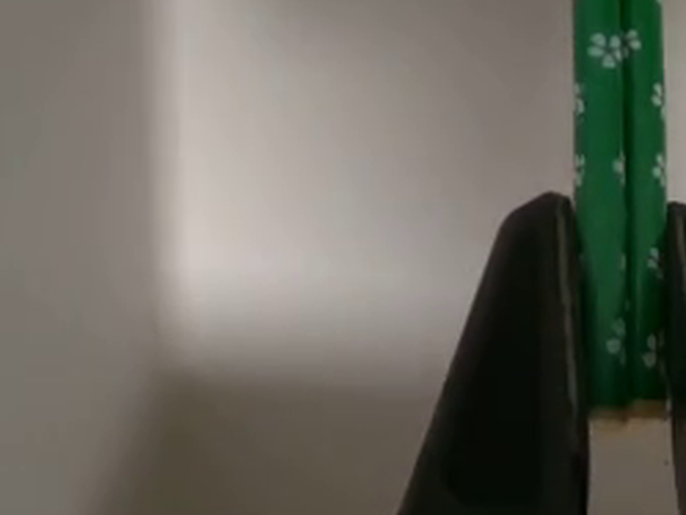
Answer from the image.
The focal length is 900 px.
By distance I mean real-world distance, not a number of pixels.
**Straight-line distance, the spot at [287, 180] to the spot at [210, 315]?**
A straight line from the spot at [287, 180] to the spot at [210, 315] would be 4.2 cm long.

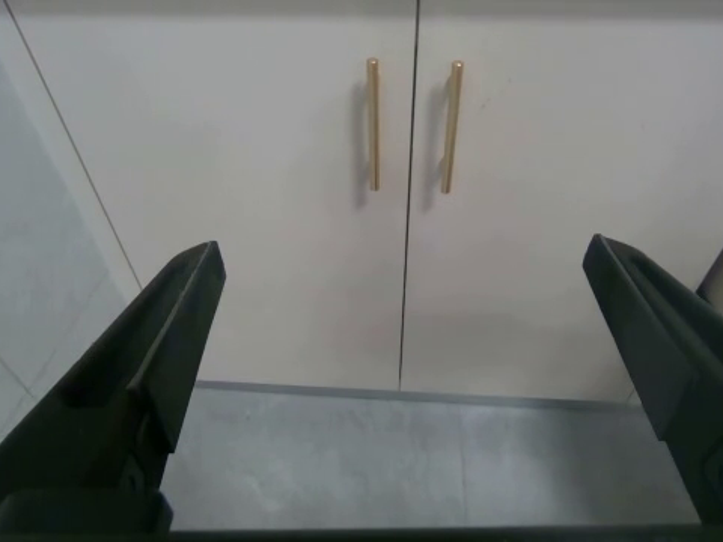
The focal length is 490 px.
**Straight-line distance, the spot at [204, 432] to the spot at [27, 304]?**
A straight line from the spot at [204, 432] to the spot at [27, 304] would be 46.1 cm long.

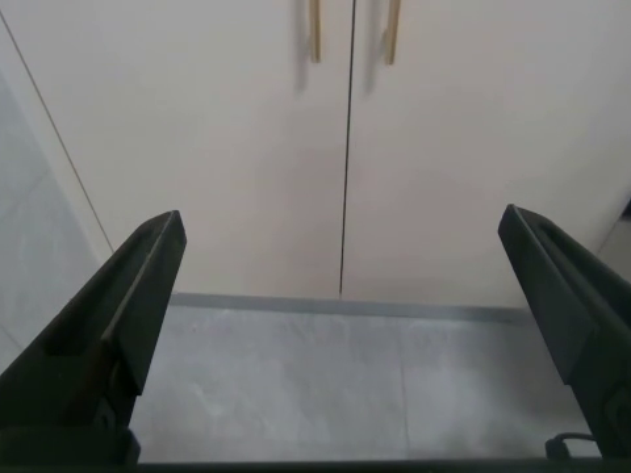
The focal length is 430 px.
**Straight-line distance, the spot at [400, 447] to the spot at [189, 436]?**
A straight line from the spot at [400, 447] to the spot at [189, 436] would be 35.3 cm long.

